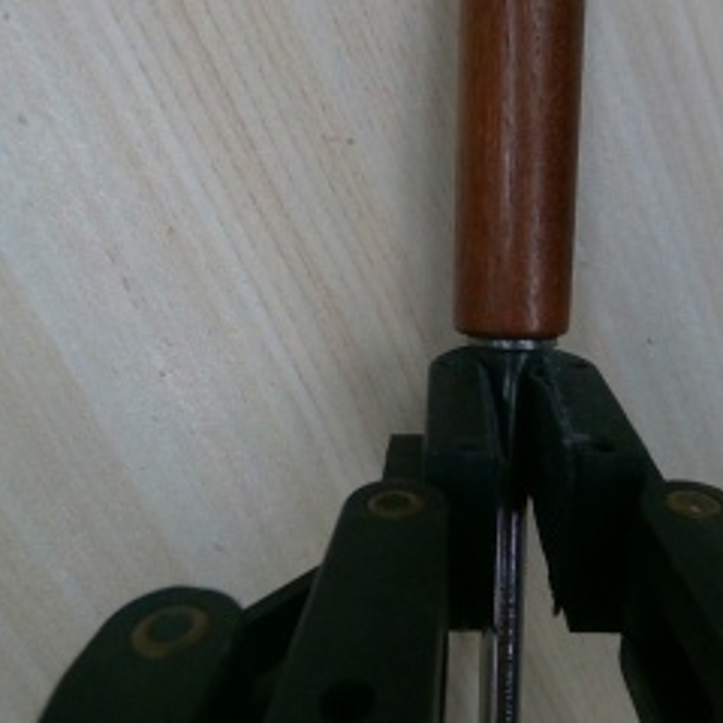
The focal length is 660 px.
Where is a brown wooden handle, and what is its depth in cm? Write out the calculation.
Pixel: (519, 34)
Opposite edges: (460, 168), (578, 171)
Size in pixels = √((578 - 460)² + (171 - 168)²) = 118 px
Physical size ≈ 1.5 cm
Distance from the camera = focal length × physical size / size in pixels = 660 × 1.5 / 118 = 8.4 cm
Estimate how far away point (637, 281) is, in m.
0.113
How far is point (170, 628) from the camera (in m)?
0.057
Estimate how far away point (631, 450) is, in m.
0.072
